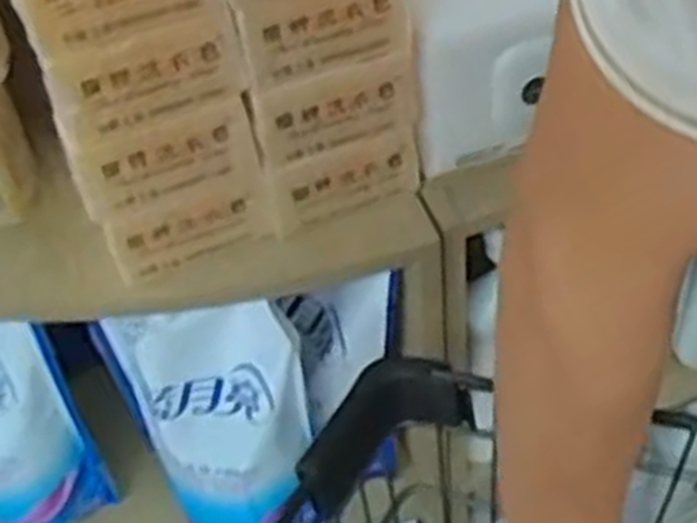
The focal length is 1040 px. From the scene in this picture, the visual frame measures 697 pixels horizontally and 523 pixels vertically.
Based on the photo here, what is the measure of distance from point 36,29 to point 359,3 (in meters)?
0.149

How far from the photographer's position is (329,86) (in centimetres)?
53.0

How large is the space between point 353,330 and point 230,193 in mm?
166

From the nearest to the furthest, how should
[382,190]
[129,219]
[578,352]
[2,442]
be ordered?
[578,352] → [129,219] → [382,190] → [2,442]

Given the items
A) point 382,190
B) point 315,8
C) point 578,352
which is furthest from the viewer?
point 382,190

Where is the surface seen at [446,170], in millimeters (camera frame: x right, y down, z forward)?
(58, -54, 606)

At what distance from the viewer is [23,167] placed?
61.0 centimetres

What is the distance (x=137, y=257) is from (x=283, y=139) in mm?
101

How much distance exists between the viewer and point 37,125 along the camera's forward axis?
68.5cm

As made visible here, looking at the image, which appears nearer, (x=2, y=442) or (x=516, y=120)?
(x=516, y=120)

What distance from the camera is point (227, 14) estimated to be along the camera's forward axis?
0.479 m

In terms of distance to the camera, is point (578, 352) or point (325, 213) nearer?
point (578, 352)

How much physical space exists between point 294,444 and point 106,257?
0.209m

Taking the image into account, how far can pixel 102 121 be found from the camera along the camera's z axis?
1.621 feet

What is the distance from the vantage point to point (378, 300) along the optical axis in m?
0.678

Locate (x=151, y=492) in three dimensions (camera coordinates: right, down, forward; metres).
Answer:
(-0.150, 0.176, 0.835)

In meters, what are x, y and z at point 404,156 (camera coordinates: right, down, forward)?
(0.032, -0.059, 0.582)

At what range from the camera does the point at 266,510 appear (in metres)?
0.743

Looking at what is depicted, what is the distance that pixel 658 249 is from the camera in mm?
322

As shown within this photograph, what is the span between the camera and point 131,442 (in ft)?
2.774

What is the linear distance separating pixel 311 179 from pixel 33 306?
0.166 meters

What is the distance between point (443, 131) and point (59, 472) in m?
0.386

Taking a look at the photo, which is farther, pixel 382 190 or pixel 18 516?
pixel 18 516
